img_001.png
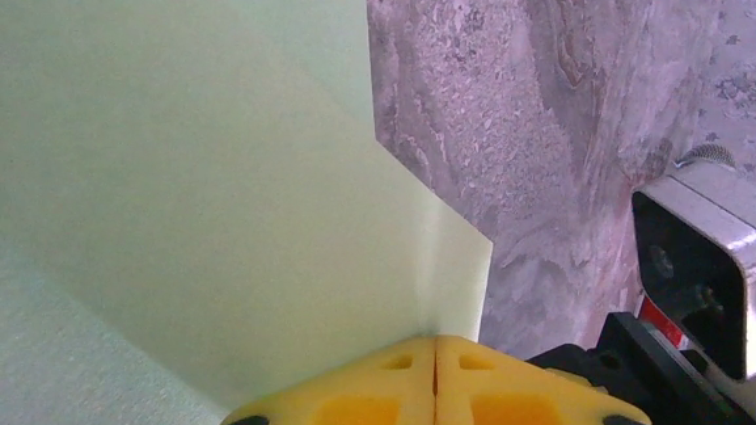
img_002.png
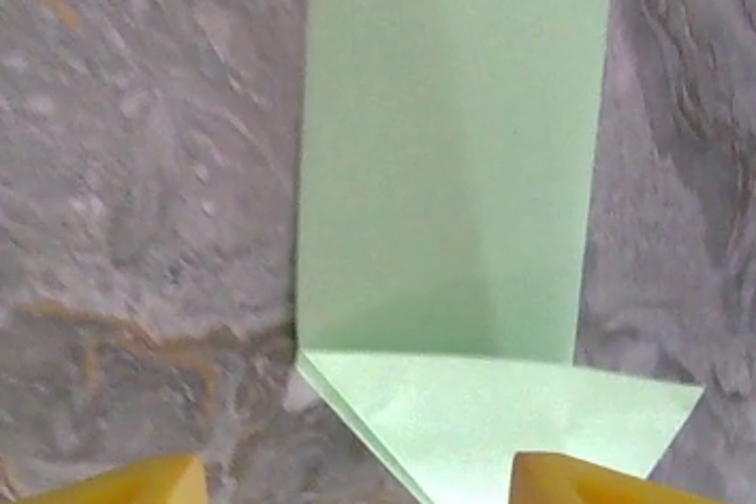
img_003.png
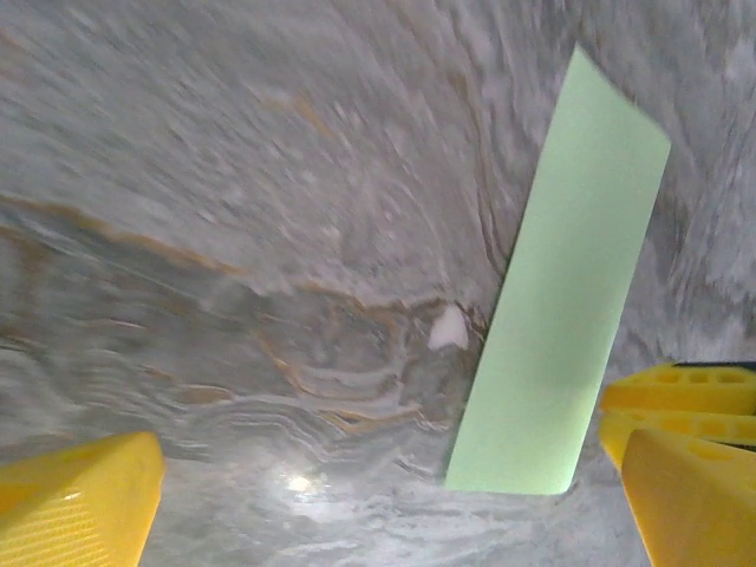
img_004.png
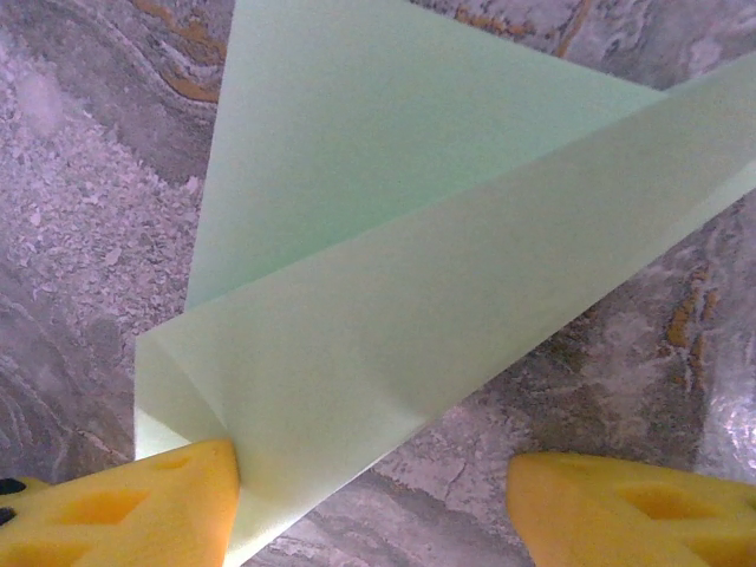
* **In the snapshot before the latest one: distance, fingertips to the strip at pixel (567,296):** 16.2 centimetres
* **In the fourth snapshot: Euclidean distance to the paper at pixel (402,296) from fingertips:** 3.5 centimetres
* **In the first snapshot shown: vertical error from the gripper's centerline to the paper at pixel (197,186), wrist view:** Up: 4.2 centimetres
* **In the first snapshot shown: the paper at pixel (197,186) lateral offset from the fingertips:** Left: 3.0 centimetres
